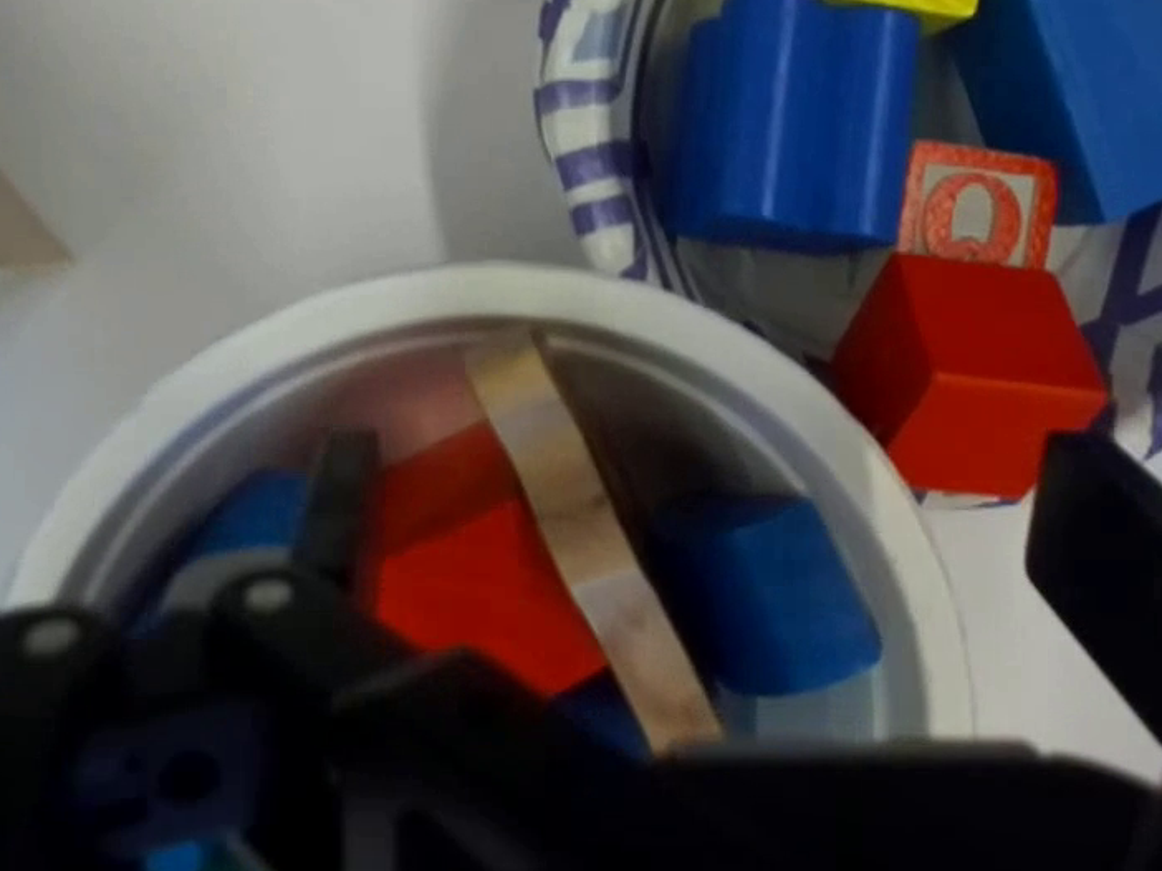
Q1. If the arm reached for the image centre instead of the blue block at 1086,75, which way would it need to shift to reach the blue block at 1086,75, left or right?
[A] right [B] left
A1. A

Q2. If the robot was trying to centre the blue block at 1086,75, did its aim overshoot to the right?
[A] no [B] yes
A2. A

